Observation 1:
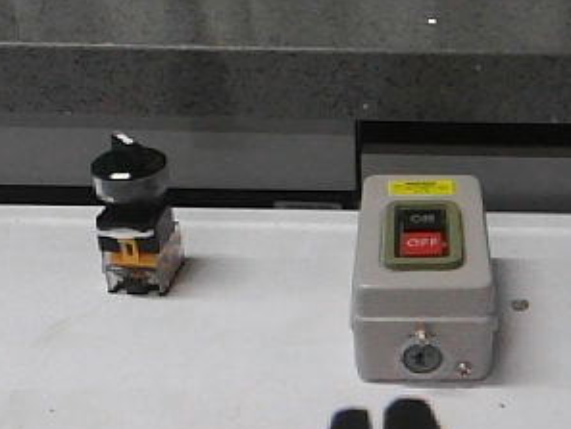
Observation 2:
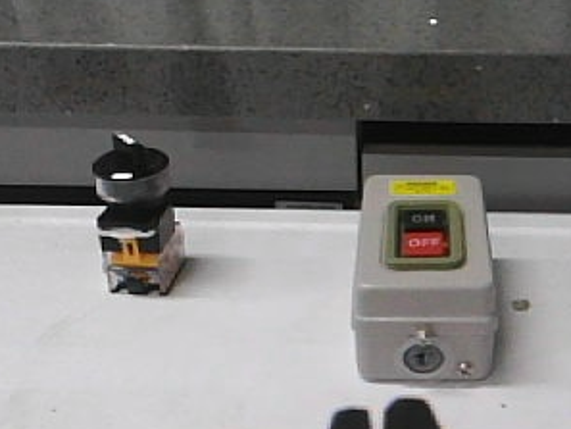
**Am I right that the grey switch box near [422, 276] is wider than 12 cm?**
No.

